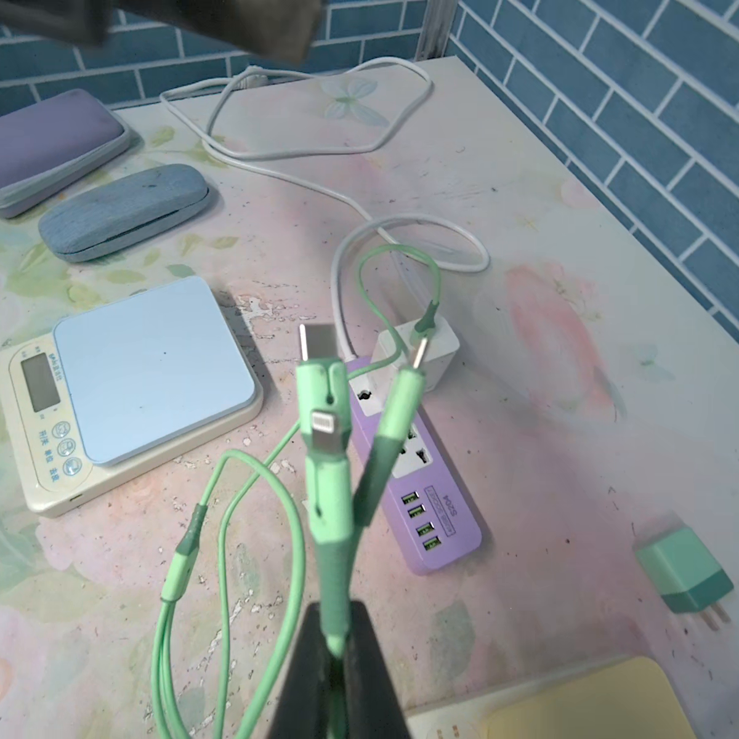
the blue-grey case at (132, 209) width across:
63 millimetres.
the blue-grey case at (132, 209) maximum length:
160 millimetres.
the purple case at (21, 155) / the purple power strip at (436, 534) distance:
505 millimetres.
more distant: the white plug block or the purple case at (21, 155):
The purple case.
